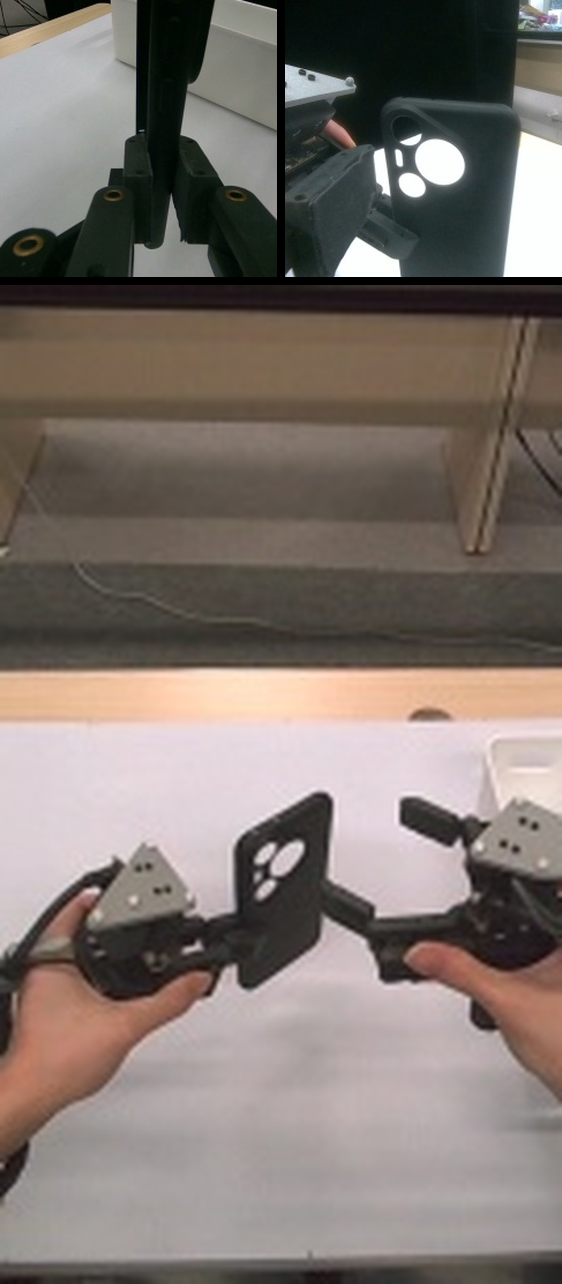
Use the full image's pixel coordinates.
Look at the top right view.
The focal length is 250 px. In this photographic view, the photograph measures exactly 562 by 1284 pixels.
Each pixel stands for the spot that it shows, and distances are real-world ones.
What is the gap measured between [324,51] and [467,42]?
796mm

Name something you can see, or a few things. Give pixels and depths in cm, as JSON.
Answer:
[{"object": "case", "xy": [455, 195], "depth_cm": 14.6}]

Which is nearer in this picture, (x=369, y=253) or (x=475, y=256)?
(x=475, y=256)

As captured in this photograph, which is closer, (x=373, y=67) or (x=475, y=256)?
(x=475, y=256)

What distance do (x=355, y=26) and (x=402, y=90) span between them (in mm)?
373

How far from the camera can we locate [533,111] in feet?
7.508

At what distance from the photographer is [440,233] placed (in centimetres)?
16.3

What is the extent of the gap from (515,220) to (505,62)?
4.018ft

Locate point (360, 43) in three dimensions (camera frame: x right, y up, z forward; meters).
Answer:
(-0.276, 0.430, 1.188)

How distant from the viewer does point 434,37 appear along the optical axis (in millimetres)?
1390

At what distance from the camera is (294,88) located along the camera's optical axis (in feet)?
0.545

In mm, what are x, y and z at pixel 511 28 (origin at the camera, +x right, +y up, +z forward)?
(467, 585, 1269)

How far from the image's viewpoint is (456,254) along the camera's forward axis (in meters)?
0.167

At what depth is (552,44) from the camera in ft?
5.070

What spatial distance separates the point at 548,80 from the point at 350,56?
51.20 inches

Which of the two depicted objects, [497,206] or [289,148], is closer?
[497,206]

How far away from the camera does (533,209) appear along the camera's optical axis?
330 mm

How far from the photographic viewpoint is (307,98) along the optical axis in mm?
165
